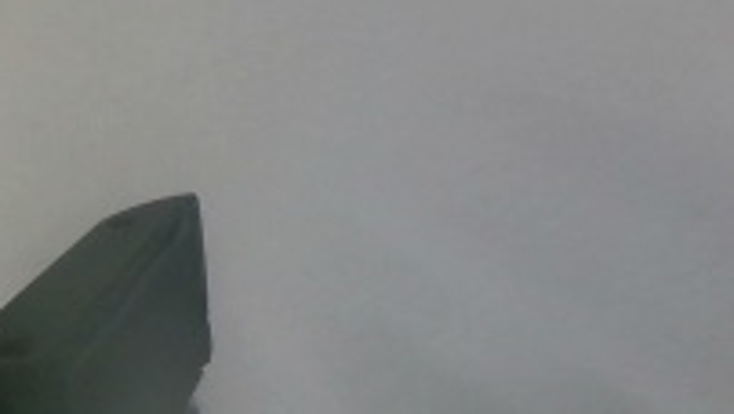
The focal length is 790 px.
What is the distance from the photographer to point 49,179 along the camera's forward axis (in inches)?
7.21

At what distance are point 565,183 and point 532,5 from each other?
5.7 centimetres

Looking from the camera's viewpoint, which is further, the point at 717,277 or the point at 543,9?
the point at 543,9

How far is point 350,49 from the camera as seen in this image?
0.20m

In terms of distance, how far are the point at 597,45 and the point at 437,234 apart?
2.58 inches

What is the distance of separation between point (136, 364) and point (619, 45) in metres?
0.14

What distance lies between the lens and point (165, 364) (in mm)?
88

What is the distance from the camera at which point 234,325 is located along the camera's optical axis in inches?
6.12

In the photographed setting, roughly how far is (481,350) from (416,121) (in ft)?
0.19

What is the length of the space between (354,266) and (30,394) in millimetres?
96

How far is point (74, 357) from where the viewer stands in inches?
2.67

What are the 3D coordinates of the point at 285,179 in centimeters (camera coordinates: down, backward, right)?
(-0.6, -17.4, -1.7)

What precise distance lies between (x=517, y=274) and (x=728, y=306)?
1.56 inches

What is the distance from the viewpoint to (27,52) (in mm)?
211

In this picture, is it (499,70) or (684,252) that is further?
(499,70)

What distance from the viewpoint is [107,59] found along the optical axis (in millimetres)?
205

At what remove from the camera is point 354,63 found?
0.632 feet

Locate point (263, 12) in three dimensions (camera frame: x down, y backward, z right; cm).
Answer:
(-5.1, -20.8, -2.7)

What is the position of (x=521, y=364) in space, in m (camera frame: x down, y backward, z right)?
(0.029, -0.142, 0.028)

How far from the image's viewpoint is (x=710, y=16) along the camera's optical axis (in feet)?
0.61

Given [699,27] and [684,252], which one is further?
[699,27]
